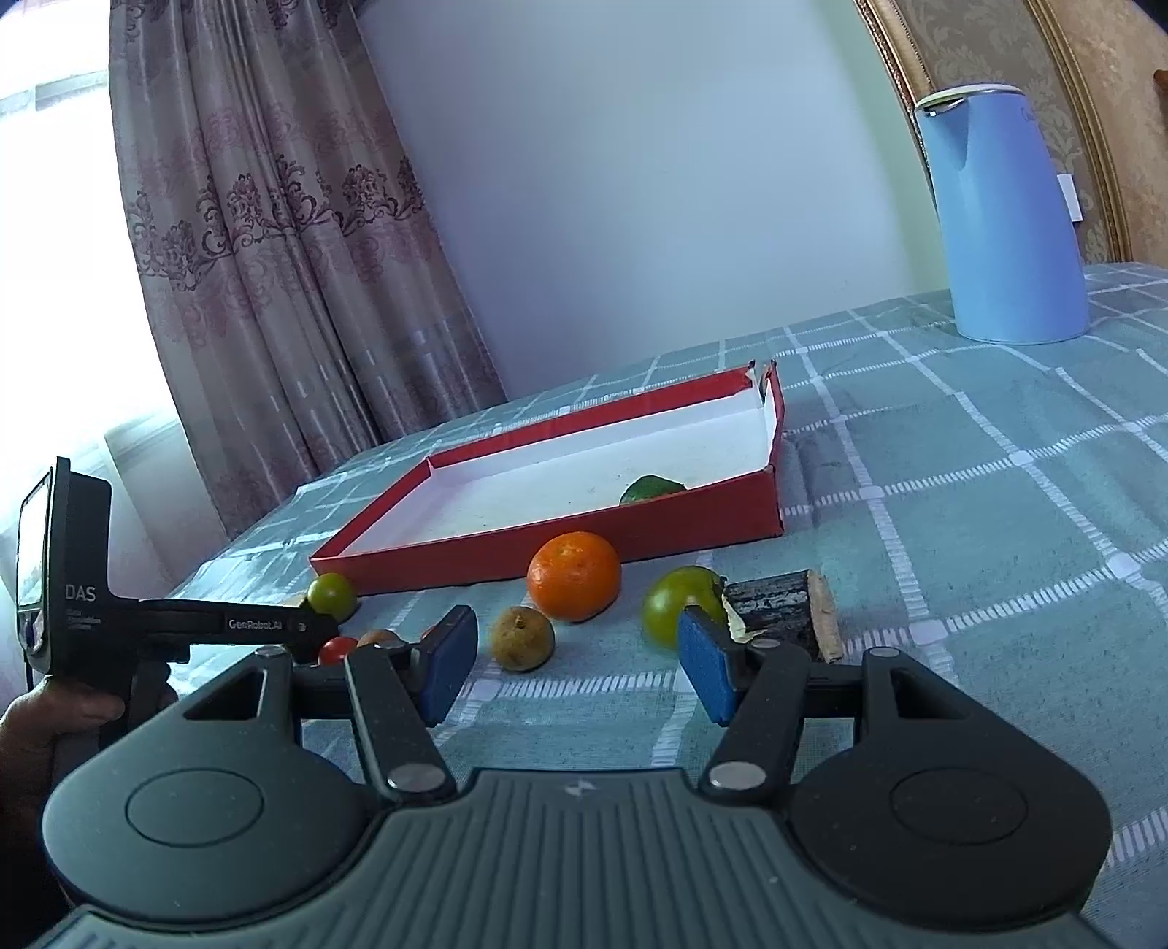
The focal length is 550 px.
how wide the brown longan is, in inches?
1.1 inches
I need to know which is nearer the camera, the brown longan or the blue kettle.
the brown longan
